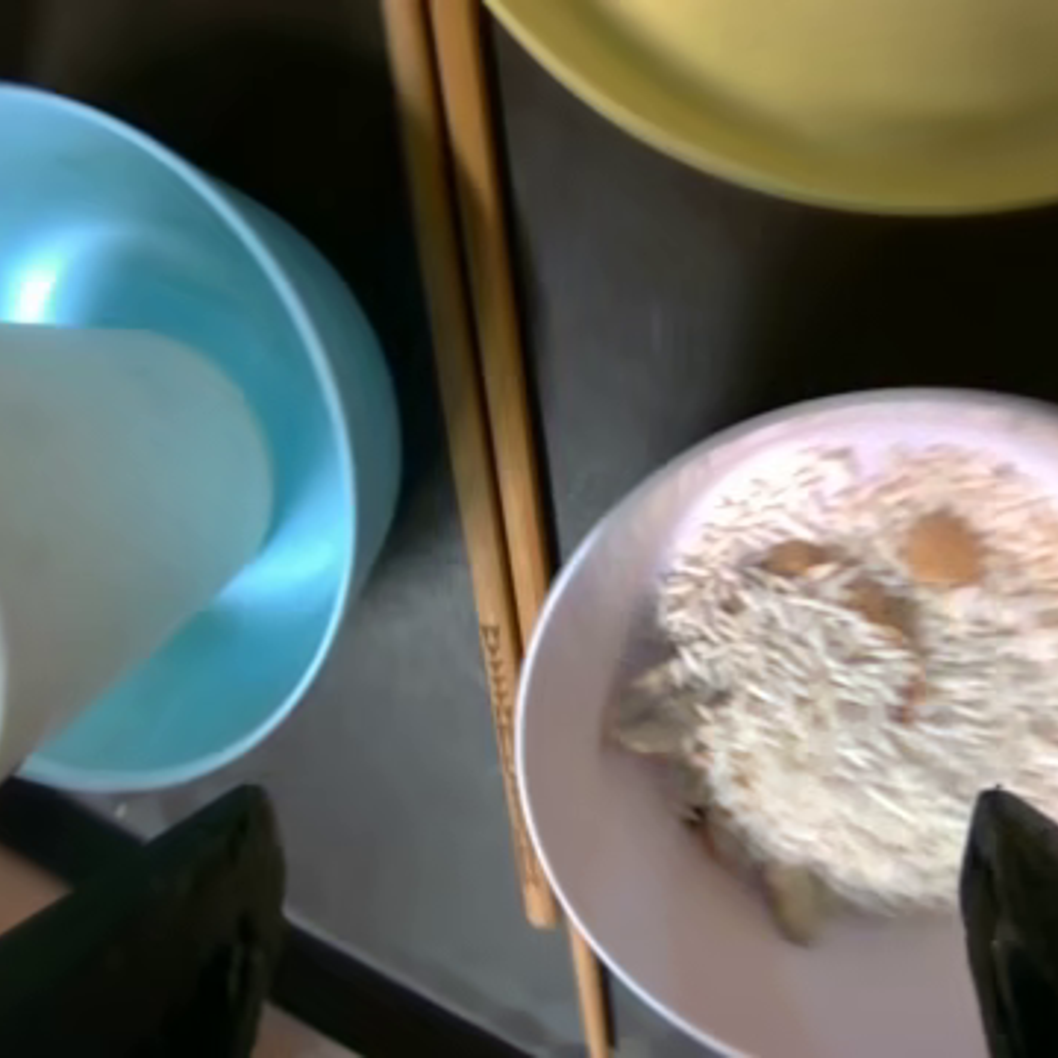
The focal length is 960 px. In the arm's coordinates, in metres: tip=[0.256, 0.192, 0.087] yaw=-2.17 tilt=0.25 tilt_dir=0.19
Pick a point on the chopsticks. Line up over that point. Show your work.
Chopsticks: pixel (465, 442)
Where the gripper would land: (701, 580)
Offset right in the image ~ -0.047 m
Offset up in the image ~ 0.026 m
Image right, in the arm's axes = (cos(yaw), sin(yaw)) = (cos(-2.17), sin(-2.17)) = (-0.564, -0.826)
Image up, in the arm's axes = (-sin(yaw), cos(yaw)) = (0.826, -0.564)
Move = offset right * image right + offset up * image up = -0.047 * (-0.564, -0.826) + 0.026 * (0.826, -0.564) = (0.048, 0.024) m
Target = tip + move = (0.256, 0.192) + (0.048, 0.024) = (0.304, 0.216) m
Length of the move = sqrt(0.048**2 + 0.024**2) = 0.054 m
Lined up already (within 0.02 m)? 0.054 >= 0.02, so no
